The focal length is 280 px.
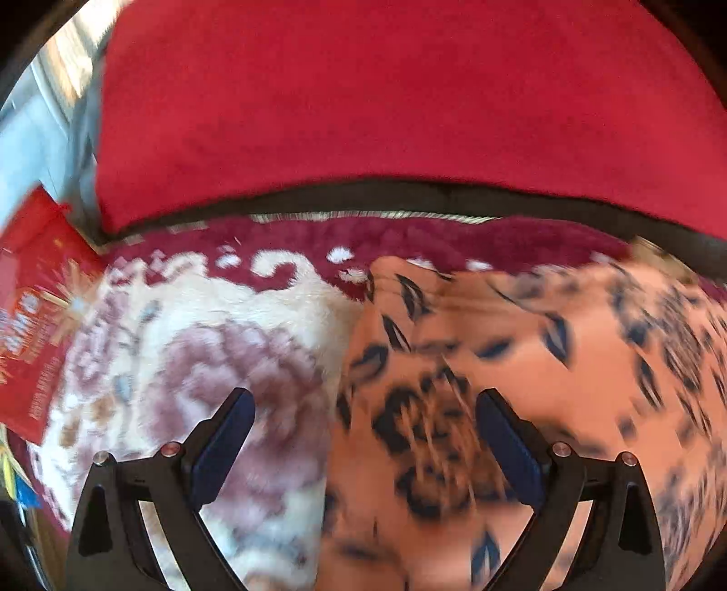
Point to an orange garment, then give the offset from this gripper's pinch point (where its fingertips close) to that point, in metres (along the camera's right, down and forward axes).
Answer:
(523, 364), offset (0.079, -0.009, -0.011)

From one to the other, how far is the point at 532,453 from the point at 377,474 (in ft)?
0.218

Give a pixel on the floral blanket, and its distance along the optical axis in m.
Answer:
[205, 341], 0.168 m

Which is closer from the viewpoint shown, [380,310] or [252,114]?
[380,310]

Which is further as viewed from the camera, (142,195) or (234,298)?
(142,195)

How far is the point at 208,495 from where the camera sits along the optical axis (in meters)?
0.062

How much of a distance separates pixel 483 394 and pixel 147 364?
0.734 ft

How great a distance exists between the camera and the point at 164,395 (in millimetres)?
150

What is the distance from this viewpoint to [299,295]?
0.182m

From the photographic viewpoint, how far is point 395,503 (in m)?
0.098

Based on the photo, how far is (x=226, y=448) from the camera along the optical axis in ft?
0.267

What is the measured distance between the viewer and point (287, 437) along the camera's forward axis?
0.139 metres

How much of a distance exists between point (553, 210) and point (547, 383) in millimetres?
166

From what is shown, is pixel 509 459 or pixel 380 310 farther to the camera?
pixel 380 310

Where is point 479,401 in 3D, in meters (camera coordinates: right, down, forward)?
(0.049, 0.037, 0.105)

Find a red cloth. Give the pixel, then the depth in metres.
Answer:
[386, 100], 0.185 metres

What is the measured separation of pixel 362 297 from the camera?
174 millimetres

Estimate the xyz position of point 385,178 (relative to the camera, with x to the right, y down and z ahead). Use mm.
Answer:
(19, -114, 220)

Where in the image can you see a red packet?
(32, 328)

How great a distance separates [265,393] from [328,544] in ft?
0.302

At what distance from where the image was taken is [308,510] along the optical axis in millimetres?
121

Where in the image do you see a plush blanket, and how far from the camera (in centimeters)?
(255, 314), 17.6 centimeters
